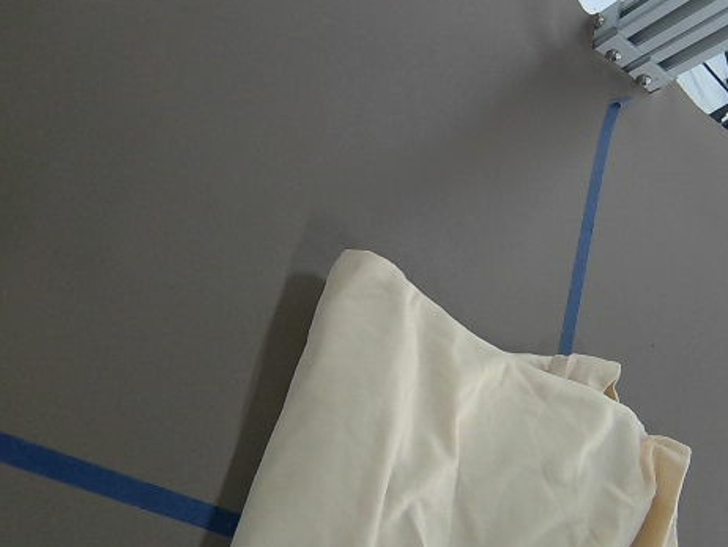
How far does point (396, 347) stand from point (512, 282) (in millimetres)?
96

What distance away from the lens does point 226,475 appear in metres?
0.32

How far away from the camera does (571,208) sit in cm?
46.7

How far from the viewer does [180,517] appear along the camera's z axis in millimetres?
308

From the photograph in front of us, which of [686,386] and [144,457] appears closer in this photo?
[144,457]

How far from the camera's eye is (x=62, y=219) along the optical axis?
312 millimetres

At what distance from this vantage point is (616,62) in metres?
0.51

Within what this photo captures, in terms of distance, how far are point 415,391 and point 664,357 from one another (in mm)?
204

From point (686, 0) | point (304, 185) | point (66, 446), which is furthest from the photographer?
point (686, 0)

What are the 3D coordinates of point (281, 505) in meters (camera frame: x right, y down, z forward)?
(-0.036, 0.102, 0.326)

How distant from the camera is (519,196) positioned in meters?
0.45

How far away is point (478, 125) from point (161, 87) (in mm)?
190

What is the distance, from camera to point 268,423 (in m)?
0.34

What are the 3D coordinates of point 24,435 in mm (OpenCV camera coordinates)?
(-129, 62, 287)

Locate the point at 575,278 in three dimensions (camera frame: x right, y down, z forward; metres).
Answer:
(0.133, 0.003, 0.455)

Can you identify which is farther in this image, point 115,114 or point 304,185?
point 304,185

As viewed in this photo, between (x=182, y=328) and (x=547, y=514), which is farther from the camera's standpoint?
(x=547, y=514)

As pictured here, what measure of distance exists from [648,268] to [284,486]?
29.8 cm

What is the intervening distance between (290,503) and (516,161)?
246 mm

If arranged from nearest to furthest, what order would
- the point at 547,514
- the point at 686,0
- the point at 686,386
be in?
the point at 547,514, the point at 686,0, the point at 686,386

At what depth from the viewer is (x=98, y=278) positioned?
0.31 meters

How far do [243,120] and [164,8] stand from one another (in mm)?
64

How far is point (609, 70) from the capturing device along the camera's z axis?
517 mm
